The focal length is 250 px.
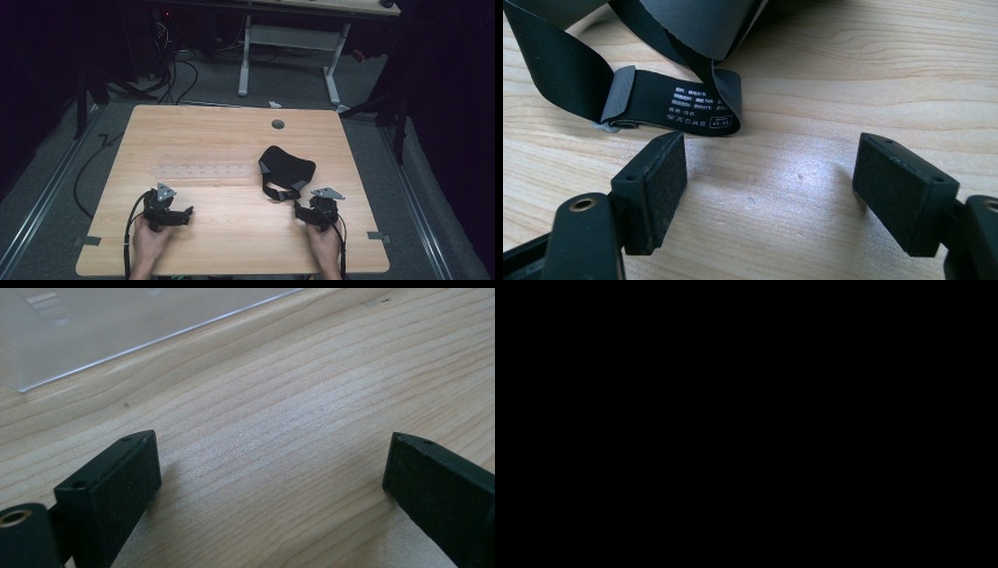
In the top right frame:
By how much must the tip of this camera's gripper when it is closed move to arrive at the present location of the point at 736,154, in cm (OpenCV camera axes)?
(-1.5, 0.0, 0.1)

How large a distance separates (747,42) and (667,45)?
0.045 meters

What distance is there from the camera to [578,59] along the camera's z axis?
0.109 m

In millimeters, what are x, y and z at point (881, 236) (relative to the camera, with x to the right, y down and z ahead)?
(51, 37, 97)

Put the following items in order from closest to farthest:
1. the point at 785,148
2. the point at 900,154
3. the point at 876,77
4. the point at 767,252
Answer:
the point at 900,154 < the point at 767,252 < the point at 785,148 < the point at 876,77

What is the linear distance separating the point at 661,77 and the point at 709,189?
0.062 metres

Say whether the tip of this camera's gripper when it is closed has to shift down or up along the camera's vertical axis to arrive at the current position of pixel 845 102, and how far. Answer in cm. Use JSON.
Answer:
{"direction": "up", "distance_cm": 2.5}

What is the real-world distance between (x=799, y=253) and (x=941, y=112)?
0.099 metres

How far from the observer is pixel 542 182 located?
106mm

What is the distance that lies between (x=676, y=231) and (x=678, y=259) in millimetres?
10

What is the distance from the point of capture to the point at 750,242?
3.77 inches

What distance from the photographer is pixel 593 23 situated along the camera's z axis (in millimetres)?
152

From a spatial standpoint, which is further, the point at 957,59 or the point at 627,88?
the point at 957,59

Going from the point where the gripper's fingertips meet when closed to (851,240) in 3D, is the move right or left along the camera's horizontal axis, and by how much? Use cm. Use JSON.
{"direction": "right", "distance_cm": 3.0}

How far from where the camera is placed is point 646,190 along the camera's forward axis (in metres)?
0.063

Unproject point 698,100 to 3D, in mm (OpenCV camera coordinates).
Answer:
(-25, -19, 122)

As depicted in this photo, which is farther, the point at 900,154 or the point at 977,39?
the point at 977,39

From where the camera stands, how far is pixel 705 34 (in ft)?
0.247

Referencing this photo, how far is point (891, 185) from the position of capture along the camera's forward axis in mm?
73

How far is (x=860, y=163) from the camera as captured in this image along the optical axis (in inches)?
3.45

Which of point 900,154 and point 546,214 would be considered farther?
point 546,214

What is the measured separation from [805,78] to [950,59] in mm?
84

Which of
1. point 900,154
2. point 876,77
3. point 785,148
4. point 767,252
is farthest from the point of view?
point 876,77

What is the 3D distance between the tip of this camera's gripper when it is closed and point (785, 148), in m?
0.008

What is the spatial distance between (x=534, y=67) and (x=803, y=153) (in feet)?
0.398

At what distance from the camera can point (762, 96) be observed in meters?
0.128

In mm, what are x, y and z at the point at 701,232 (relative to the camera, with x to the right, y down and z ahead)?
(-18, 36, 97)
